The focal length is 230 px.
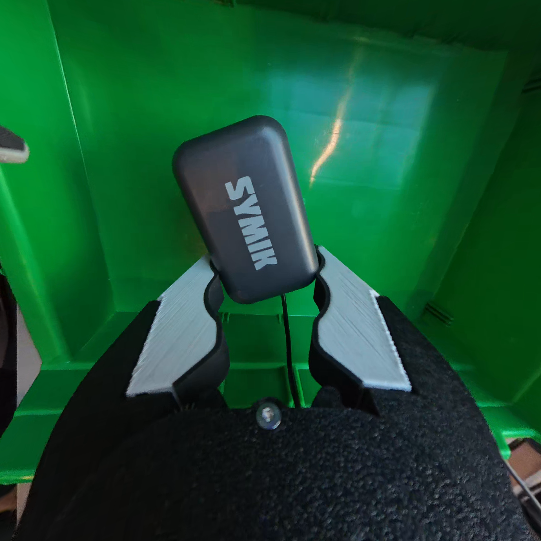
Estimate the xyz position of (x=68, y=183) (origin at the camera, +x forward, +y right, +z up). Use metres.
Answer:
(0.128, -0.114, 0.049)

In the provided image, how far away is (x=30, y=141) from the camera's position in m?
0.106

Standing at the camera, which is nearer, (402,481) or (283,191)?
(402,481)

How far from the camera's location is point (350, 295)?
0.094 metres

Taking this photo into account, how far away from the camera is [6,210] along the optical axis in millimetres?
100

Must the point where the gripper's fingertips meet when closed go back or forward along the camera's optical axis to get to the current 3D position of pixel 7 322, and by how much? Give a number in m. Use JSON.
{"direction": "forward", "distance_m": 0.132}

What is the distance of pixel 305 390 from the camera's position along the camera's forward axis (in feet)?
0.443

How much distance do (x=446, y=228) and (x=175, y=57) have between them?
0.205 m

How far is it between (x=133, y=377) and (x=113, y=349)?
0.014 metres

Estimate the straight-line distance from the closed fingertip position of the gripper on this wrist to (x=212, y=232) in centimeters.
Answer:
6.2

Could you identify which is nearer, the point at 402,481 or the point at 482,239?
the point at 402,481

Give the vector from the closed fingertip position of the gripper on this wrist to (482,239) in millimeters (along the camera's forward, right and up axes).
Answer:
(8, 150, 8)

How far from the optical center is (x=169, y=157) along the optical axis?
0.452 feet

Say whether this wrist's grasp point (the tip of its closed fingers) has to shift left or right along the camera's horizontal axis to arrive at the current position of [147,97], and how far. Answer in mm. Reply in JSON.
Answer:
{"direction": "left", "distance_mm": 67}

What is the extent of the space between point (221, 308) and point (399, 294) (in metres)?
0.150

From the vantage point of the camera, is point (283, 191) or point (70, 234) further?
point (70, 234)

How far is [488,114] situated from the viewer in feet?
0.462

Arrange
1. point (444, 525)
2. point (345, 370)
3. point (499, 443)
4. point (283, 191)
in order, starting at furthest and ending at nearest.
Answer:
point (499, 443) > point (283, 191) > point (345, 370) > point (444, 525)

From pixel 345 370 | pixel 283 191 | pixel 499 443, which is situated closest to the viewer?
pixel 345 370

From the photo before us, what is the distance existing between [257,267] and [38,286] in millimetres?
114

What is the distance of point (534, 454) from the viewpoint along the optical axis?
0.329m

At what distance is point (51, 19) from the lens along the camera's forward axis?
10.9cm

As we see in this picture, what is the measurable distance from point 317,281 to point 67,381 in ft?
0.496

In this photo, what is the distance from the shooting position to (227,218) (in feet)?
0.307

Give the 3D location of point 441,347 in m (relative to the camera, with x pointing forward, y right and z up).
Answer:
(0.172, 0.129, -0.058)

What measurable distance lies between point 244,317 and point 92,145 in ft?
0.487

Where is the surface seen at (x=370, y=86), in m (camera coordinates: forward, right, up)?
(0.130, 0.057, 0.105)
